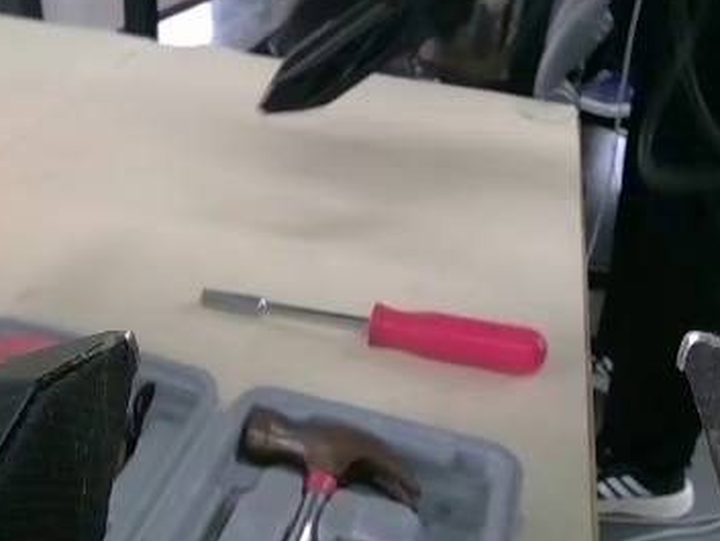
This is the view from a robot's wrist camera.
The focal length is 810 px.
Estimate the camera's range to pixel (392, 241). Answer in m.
It's 0.48 metres away.
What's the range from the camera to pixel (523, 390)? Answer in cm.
Somewhere near 38 centimetres.
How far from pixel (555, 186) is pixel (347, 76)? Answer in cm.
About 25 centimetres, straight-line.
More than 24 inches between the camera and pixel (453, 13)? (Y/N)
N.
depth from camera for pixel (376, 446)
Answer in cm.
Roughly 32 centimetres.
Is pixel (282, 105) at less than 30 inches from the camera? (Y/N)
Y.
